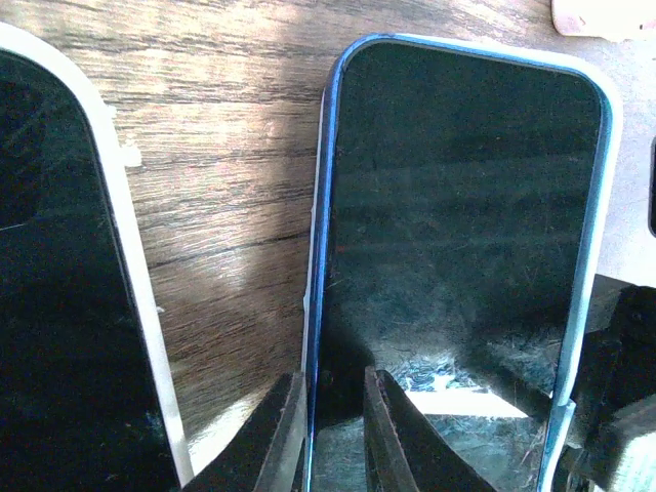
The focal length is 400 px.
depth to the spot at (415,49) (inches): 3.6
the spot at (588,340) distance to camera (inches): 5.8
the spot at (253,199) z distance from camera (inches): 3.6
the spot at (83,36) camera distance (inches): 2.6
